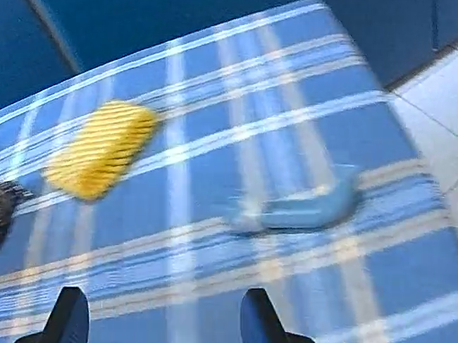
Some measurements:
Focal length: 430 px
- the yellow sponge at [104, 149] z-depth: 30 cm
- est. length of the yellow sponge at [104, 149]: 8 cm
